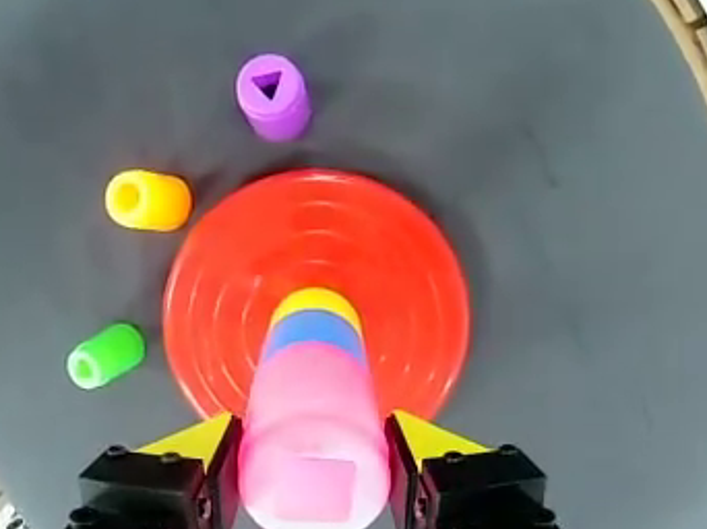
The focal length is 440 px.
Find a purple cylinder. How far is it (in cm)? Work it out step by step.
Position in the image: (267, 87)
Opposite edges: (240, 109), (305, 87)
Span in pixels = √((305 - 240)² + (109 - 87)²) = 69 px
Actual span ≈ 3.1 cm
Depth = focal length · actual span / span in pixels = 440 · 3.1 / 69 = 19.8 cm
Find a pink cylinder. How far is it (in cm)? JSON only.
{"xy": [296, 424], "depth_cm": 9.3}
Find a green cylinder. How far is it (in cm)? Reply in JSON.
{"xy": [116, 348], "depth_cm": 22.0}
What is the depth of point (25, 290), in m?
0.247
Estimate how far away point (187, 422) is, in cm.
25.2
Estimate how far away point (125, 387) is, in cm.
25.1
